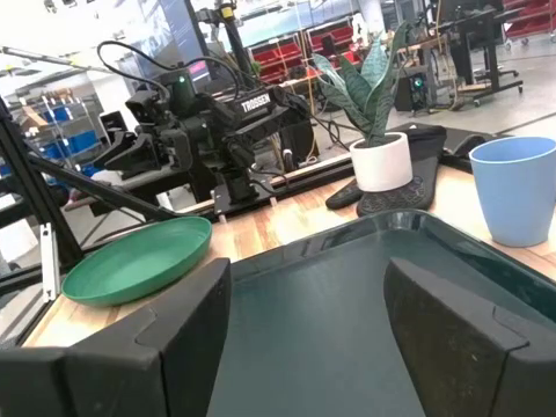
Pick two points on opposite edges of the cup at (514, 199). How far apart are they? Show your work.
True size ≈ 12.2 cm
Edges: (514, 138), (514, 246)
Apparent size = 246 − 138 = 108 px
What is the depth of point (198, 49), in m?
1.057
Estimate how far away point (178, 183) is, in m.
1.391
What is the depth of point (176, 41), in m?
1.160
